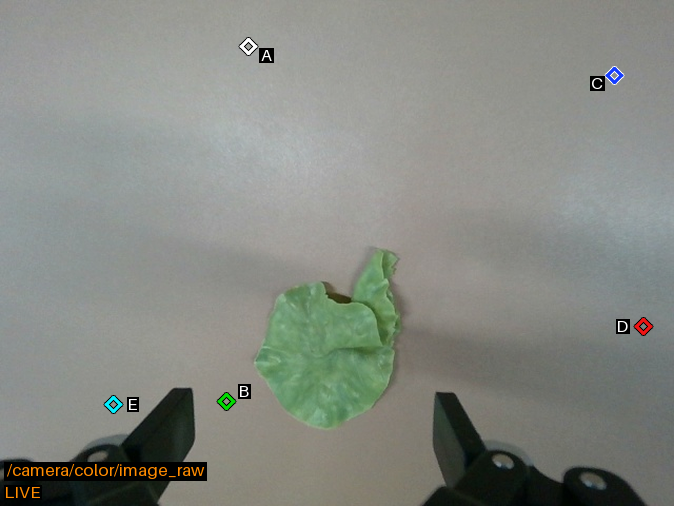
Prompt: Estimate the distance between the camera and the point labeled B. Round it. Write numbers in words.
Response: thirty-four centimetres

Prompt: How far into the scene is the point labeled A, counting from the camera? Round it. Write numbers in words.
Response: twenty-nine centimetres

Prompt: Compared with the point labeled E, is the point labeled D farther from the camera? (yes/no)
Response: no

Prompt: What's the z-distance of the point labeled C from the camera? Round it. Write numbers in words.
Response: twenty-five centimetres

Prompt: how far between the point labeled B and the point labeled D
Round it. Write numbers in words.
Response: thirty-two centimetres

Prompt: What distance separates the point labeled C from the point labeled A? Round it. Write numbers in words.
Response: twenty-four centimetres

